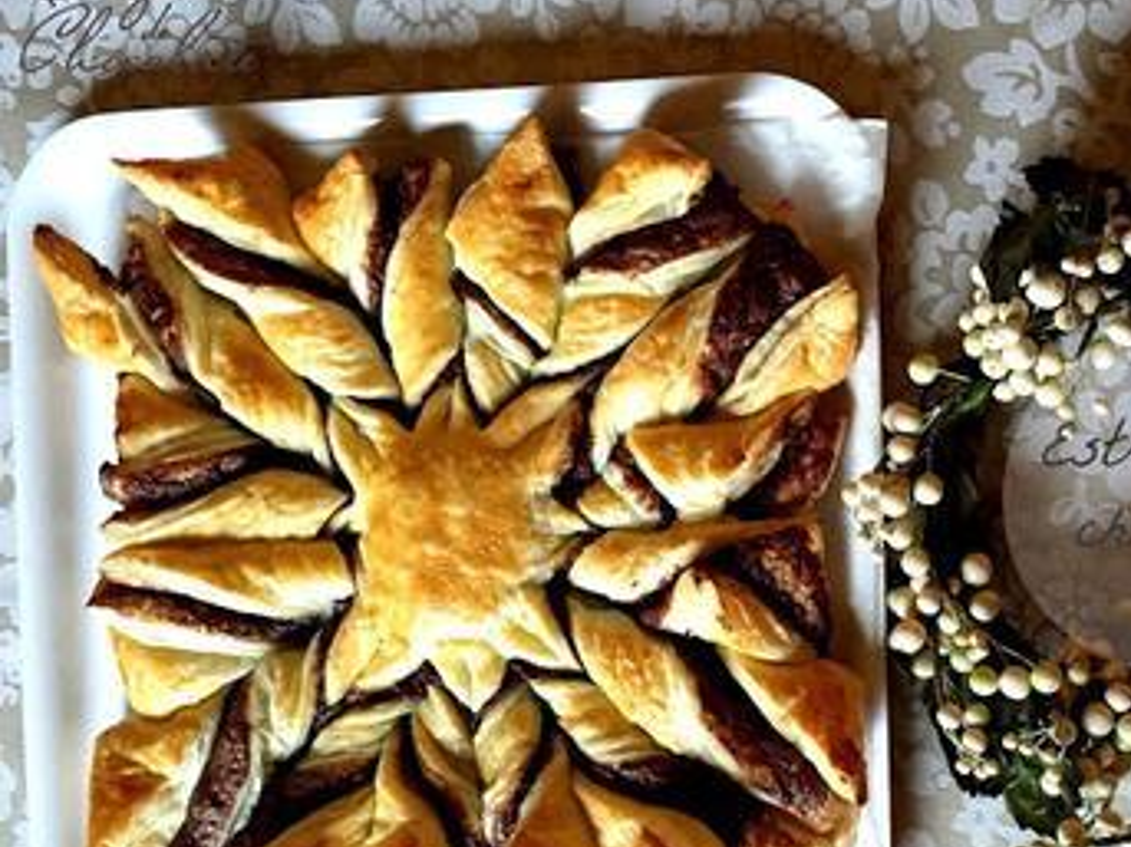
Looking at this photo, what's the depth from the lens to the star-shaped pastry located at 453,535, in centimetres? 91.7 centimetres.
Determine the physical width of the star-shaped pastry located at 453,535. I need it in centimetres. 8.4 centimetres.
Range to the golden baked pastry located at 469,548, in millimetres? 917 millimetres.
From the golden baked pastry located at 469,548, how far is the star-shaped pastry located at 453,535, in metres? 0.007 metres.
